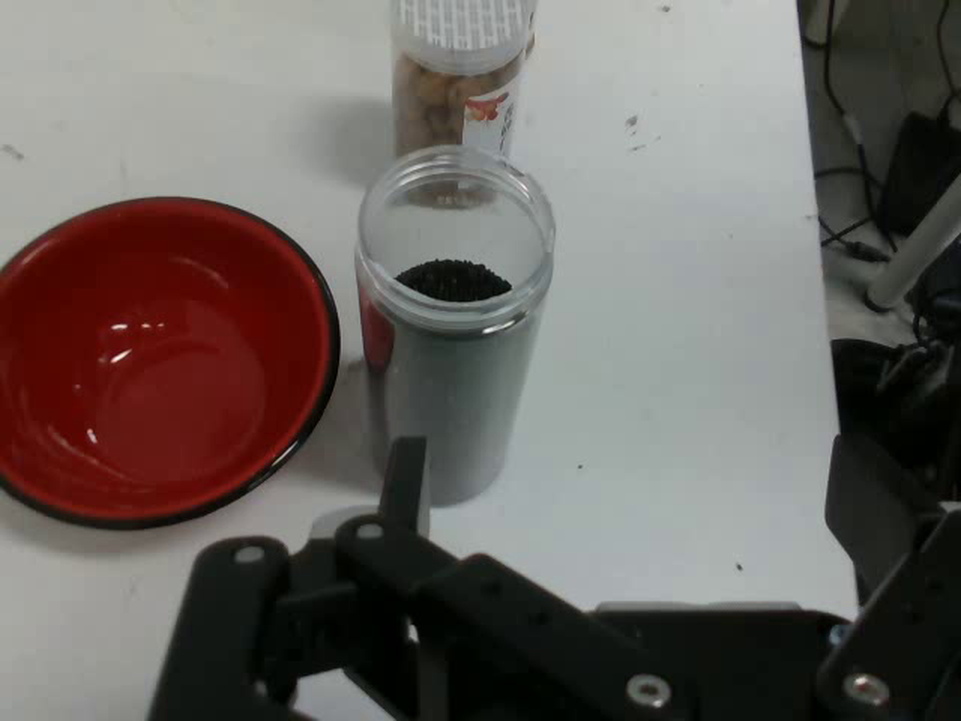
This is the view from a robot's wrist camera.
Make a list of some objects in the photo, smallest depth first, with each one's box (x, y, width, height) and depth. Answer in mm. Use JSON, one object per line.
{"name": "clear plastic jar", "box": [356, 146, 198, 359], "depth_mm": 302}
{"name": "clear plastic jar", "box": [390, 0, 140, 156], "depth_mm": 406}
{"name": "red bowl", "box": [0, 198, 339, 331], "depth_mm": 440}
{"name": "black power adapter", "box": [877, 113, 84, 123], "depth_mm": 1231}

